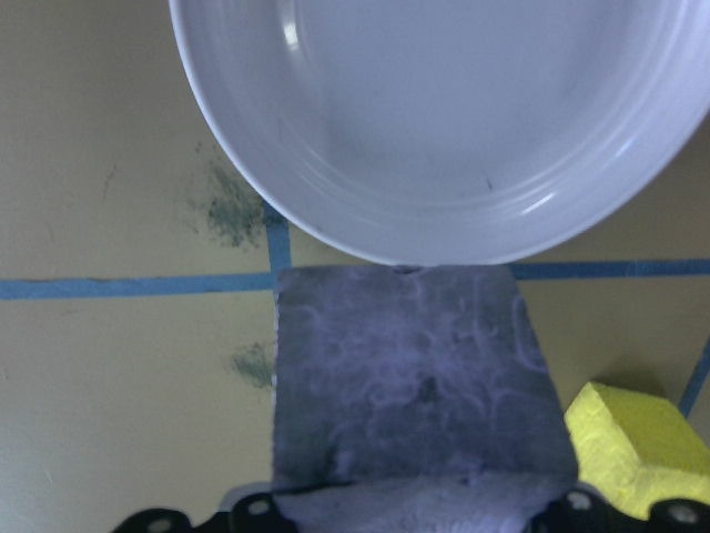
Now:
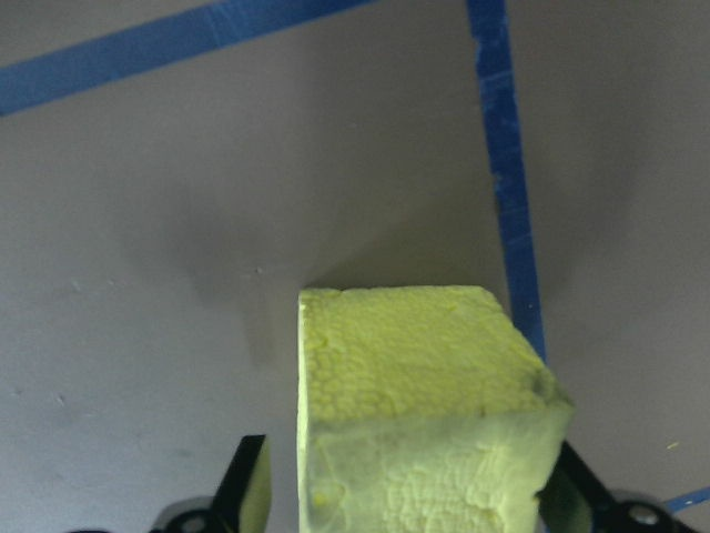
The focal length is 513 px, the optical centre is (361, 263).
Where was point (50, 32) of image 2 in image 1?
[565, 256]
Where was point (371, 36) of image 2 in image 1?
[688, 288]
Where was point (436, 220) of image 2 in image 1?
[667, 365]
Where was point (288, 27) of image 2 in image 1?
[658, 277]
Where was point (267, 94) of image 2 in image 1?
[632, 299]
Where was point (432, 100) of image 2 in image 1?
[696, 317]
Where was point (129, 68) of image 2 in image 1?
[585, 276]
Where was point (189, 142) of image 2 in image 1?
[588, 309]
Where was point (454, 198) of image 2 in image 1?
[681, 358]
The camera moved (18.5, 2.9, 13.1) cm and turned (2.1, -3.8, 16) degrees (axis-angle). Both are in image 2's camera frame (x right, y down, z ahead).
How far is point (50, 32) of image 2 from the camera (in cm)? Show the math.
In image 1: (565, 256)
Lens distortion: small
Without the rotation = (565, 256) rotated by (-2.1, 3.8, -16) degrees = (597, 212)
Disparity in x = 597 − 50 = 547 px
Pixels from centre = 597 − 361 = 236 px
Depth = (focal length × move right − pixels from centre × move ahead) / disparity = (513 × 18.5 − 236 × 13.1) / 547 = (9490.5 − 3091.6) / 547 = 6398.9 / 547 = 11.7 cm
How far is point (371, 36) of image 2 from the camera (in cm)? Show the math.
In image 1: (688, 288)
Lens distortion: small
Without the rotation = (688, 288) rotated by (-2.1, 3.8, -16) degrees = (734, 208)
Disparity in x = 734 − 371 = 363 px
Pixels from centre = 734 − 361 = 373 px
Depth = (focal length × move right − pixels from centre × move ahead) / disparity = (513 × 18.5 − 373 × 13.1) / 363 = (9490.5 − 4886.3) / 363 = 4604.2 / 363 = 12.7 cm
